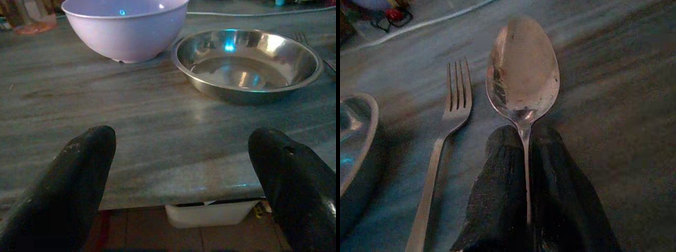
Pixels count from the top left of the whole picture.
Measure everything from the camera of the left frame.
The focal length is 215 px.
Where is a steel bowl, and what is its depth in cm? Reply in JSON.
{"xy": [247, 62], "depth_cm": 23.9}
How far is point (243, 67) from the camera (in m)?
0.231
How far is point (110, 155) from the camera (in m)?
0.096
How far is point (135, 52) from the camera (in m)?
0.236
